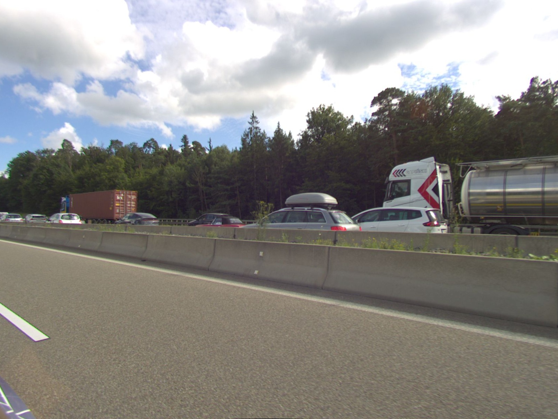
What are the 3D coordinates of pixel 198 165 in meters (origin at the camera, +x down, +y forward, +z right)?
(-9.20, 74.80, -17.43)

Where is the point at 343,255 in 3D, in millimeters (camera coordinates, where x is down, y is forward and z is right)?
(837, 6577, 1212)

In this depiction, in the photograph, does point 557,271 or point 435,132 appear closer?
point 557,271

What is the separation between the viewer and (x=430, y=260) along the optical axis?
5.60 metres

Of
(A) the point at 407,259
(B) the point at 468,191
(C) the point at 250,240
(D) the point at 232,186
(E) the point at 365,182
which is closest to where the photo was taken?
(A) the point at 407,259

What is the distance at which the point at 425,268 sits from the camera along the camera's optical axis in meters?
5.64

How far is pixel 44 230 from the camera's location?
18217 mm

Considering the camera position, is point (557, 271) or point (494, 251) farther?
point (494, 251)

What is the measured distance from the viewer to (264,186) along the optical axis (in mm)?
63428

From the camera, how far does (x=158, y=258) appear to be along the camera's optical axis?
1044 centimetres

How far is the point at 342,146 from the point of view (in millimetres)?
53518

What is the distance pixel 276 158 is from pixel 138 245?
5218cm

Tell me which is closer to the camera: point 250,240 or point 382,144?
point 250,240

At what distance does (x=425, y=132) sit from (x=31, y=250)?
4689 centimetres

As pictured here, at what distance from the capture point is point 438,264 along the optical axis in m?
5.51

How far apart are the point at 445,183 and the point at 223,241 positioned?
1055cm

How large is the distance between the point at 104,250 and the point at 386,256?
10956 mm

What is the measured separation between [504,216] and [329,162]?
1670 inches

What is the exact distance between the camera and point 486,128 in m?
51.5

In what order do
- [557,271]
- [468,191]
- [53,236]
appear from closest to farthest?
[557,271] → [468,191] → [53,236]

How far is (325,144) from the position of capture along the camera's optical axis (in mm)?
55155

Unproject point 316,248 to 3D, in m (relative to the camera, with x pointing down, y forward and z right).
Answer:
(0.77, 7.04, 0.75)

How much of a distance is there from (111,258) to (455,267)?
10475mm
